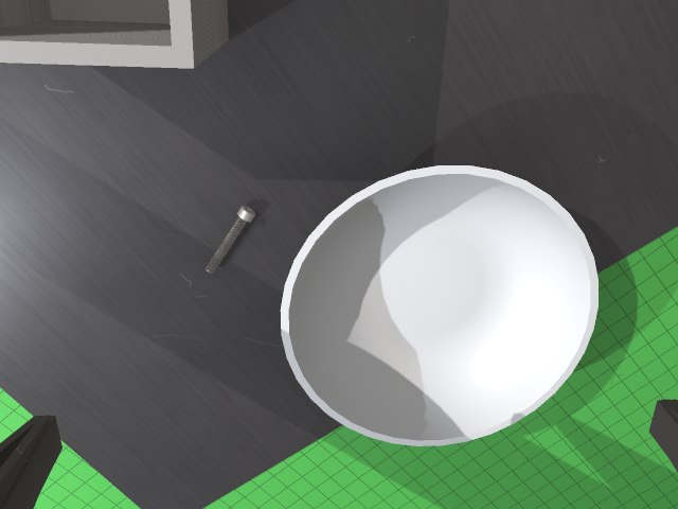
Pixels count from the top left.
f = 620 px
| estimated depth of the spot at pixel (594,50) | 22.6 cm |
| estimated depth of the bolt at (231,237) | 24.4 cm |
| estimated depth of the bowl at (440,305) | 26.1 cm |
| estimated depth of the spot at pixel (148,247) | 24.9 cm |
